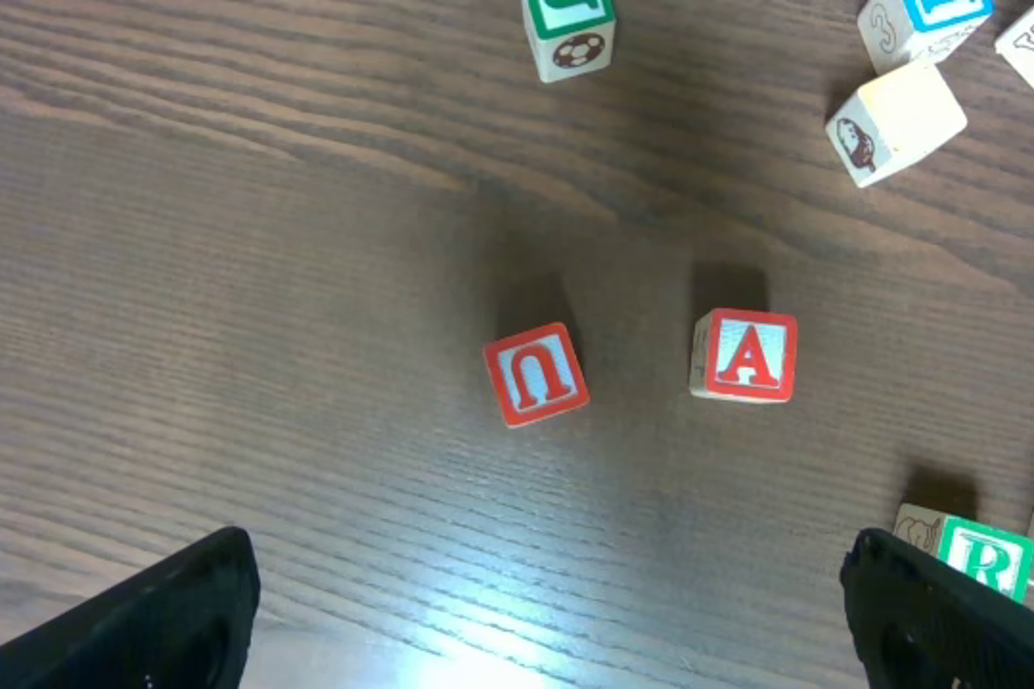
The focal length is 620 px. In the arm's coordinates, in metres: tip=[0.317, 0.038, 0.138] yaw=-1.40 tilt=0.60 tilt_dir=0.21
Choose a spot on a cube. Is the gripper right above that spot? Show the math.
Cube: pixel (529, 360)
Where the gripper would land: (549, 486)
Offset right in the image: about -0.007 m
Offset up in the image: about 0.045 m
Image right, in the arm's axes = (cos(yaw), sin(yaw)) = (cos(-1.40), sin(-1.40)) = (0.170, -0.985)
Image up, in the arm's axes = (-sin(yaw), cos(yaw)) = (0.985, 0.170)
Move = offset right * image right + offset up * image up = -0.007 * (0.170, -0.985) + 0.045 * (0.985, 0.170) = (0.043, 0.015) m
Goal = tip + move = (0.317, 0.038) + (0.043, 0.015) = (0.360, 0.053) m
Distance to move = sqrt(0.043^2 + 0.015^2) = 0.046 m
Lined up (within 0.02 m)? 0.046 >= 0.02, so no
